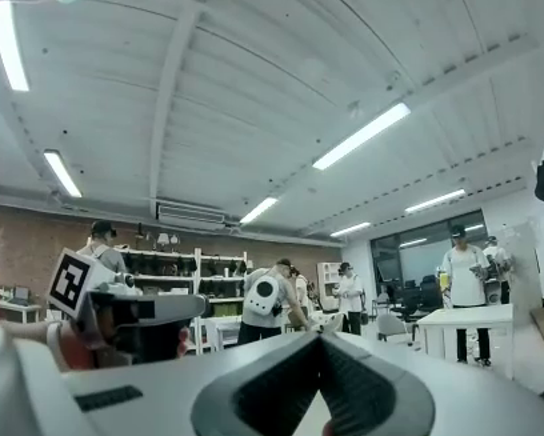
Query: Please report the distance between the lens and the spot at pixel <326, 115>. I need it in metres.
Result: 2.00 m
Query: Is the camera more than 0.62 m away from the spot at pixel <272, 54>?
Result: yes
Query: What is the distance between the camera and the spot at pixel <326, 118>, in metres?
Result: 2.03 m
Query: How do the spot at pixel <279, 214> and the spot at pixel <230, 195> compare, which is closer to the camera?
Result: the spot at pixel <230, 195>
